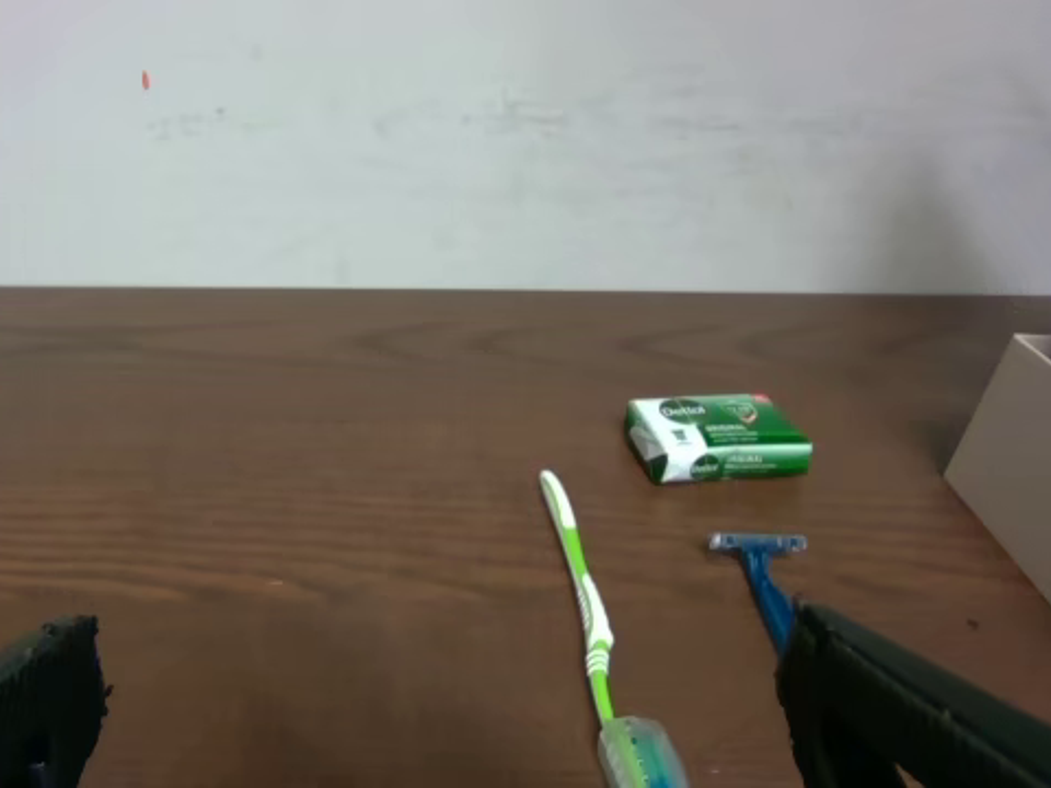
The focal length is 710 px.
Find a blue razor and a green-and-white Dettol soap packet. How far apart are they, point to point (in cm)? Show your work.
Blue razor: at (756, 548), depth ~ 33.9 cm
Green-and-white Dettol soap packet: at (701, 438), depth ~ 38.3 cm
Gap across the image ~ 5.1 cm
Depth gap = 38.3 - 33.9 = 4.4 cm
Distance = sqrt(gap across the image**2 + depth gap**2) = sqrt(5.1**2 + 4.4**2) = 6.7 cm
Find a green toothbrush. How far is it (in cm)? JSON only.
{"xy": [633, 743], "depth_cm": 24.8}
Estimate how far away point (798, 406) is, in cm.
46.5
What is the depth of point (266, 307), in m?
0.582
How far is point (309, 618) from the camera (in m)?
0.309
